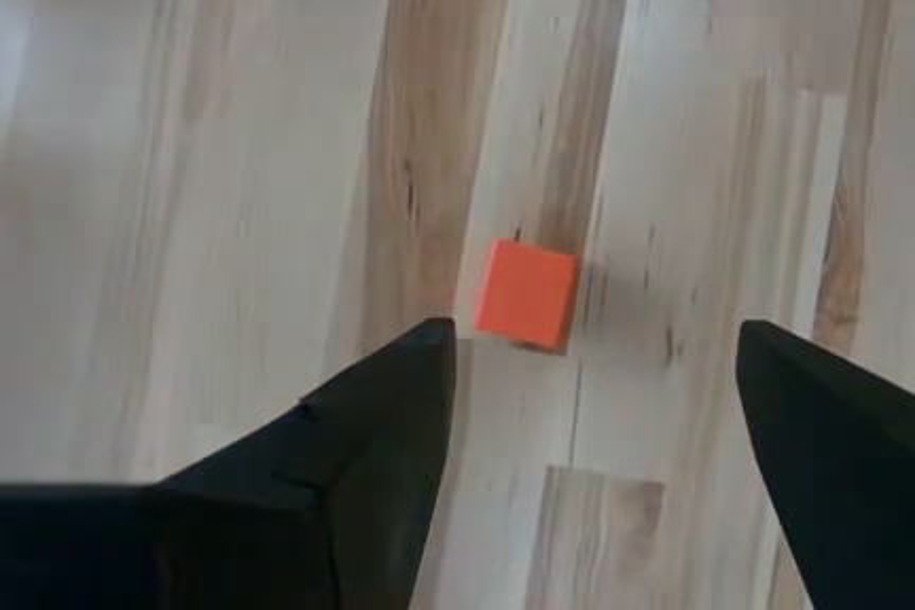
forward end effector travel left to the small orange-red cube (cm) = 10.9
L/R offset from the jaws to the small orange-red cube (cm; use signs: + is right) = -1.7
